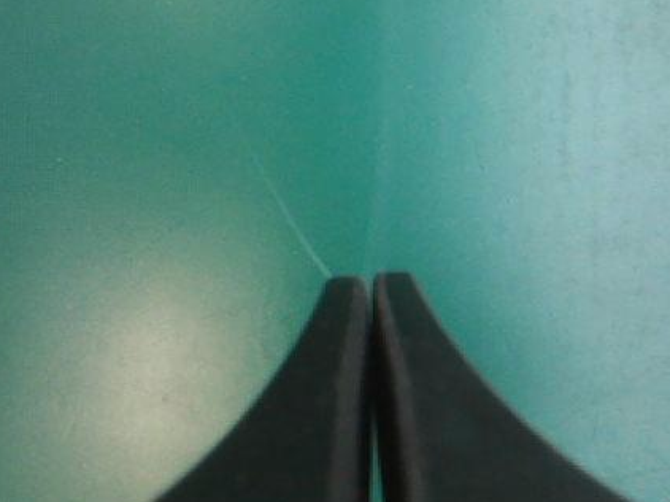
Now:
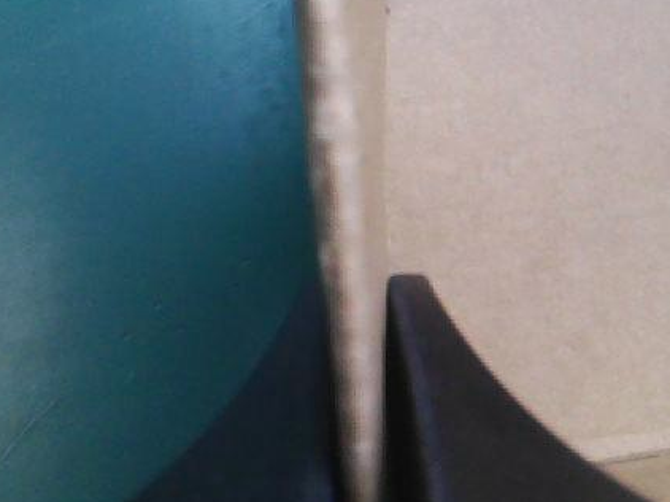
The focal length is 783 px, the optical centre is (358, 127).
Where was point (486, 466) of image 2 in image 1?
on the gripper
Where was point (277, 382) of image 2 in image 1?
on the gripper
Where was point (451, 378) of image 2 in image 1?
on the gripper
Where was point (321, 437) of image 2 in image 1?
on the gripper
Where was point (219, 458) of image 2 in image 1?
on the gripper
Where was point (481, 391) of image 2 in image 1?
on the gripper
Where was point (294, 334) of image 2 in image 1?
on the gripper
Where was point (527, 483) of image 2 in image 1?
on the gripper
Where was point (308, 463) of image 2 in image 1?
on the gripper
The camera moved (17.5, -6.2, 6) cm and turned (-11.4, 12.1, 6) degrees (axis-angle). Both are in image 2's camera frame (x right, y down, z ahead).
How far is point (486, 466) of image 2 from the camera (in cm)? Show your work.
Match in image 1: it moves with the camera, so can't triangulate
Estimated depth ≈ 6.9 cm
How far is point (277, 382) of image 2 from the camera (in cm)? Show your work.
Match in image 1: it moves with the camera, so can't triangulate
Estimated depth ≈ 8.7 cm
